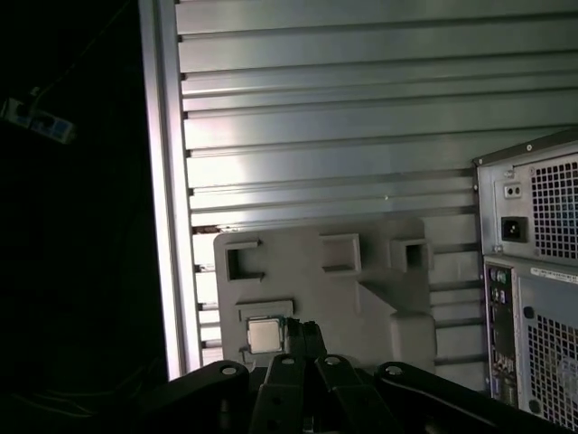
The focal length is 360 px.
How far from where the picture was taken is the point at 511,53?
374 mm

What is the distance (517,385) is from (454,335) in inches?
2.71

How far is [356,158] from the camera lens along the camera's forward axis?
1.227 ft

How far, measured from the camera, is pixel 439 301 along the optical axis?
377mm

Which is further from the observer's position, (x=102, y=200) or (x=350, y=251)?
(x=102, y=200)

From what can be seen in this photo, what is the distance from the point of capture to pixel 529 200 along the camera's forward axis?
31.4 cm

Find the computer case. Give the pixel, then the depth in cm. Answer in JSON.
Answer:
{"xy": [532, 272], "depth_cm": 29.5}

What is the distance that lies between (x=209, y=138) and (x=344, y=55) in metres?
0.166

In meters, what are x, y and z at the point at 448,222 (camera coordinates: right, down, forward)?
(0.170, -0.001, 0.377)

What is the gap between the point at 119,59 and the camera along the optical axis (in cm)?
120.0

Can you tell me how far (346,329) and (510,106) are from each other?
29.2 centimetres

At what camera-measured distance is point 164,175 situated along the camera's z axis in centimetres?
37.0

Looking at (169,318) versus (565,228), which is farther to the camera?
(169,318)

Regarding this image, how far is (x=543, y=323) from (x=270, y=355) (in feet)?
0.794

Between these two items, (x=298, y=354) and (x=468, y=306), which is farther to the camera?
(x=468, y=306)

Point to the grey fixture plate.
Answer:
(362,272)

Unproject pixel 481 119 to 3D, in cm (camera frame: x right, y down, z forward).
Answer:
(20.6, -11.0, 37.5)

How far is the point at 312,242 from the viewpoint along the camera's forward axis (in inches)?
14.46

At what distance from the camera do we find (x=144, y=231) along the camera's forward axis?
3.969 feet

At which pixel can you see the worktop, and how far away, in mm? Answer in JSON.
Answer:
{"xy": [315, 109], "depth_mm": 373}

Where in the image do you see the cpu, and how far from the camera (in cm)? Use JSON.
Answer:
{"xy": [265, 334], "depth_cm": 35.4}
